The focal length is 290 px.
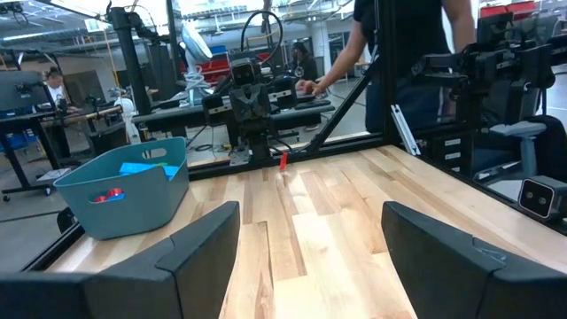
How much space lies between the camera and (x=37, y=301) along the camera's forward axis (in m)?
0.036

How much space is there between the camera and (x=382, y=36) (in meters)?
0.705

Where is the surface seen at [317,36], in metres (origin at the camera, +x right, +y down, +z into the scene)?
(0.505, -2.013, 4.584)

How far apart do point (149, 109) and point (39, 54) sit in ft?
14.841

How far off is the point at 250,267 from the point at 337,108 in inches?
20.23

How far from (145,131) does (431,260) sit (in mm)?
1244

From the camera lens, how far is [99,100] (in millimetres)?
4516

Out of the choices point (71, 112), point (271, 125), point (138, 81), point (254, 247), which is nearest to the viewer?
point (254, 247)

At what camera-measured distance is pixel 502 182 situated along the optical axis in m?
1.421

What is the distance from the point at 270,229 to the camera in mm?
477

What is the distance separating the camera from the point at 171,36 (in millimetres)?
1146

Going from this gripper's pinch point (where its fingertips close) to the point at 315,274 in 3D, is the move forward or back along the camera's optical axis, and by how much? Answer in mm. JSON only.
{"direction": "forward", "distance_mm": 251}

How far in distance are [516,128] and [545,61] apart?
750 millimetres

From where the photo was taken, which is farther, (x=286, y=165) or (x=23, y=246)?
(x=23, y=246)

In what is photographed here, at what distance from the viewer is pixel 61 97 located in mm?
3911

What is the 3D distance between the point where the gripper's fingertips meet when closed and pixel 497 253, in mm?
59

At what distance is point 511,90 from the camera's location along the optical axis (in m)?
0.703

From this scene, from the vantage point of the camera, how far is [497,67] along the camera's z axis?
0.678 meters

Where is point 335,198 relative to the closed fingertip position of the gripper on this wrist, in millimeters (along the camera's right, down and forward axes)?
(83, 50, 433)

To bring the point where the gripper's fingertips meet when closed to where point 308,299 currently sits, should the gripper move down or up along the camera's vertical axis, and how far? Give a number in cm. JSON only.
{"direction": "down", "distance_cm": 13.6}

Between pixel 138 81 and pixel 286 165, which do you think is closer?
pixel 286 165

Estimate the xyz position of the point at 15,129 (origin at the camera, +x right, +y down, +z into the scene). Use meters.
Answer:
(-3.380, -0.406, 3.545)

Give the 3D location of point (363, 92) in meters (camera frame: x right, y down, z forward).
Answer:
(0.243, -0.219, 0.898)

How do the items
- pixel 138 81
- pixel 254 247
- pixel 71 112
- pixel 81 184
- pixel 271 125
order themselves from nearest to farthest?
pixel 254 247
pixel 81 184
pixel 271 125
pixel 138 81
pixel 71 112

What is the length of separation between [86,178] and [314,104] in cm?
89.4

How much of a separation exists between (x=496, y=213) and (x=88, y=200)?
64.6cm

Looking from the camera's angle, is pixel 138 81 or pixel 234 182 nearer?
pixel 234 182
